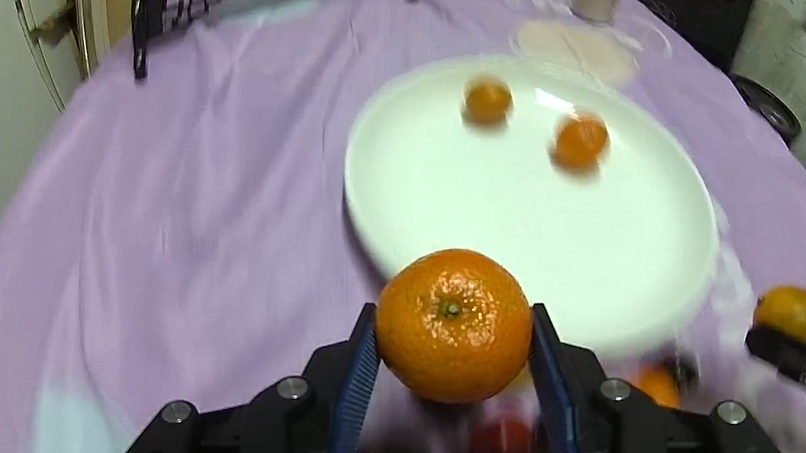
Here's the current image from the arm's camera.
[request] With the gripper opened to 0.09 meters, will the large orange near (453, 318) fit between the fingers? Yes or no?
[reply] Yes.
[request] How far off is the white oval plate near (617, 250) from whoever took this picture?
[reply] Around 25.2 centimeters.
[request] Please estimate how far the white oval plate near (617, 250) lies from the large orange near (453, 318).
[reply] Somewhere around 18.9 centimeters.
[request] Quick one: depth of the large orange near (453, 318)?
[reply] Looks like 9.8 centimeters.
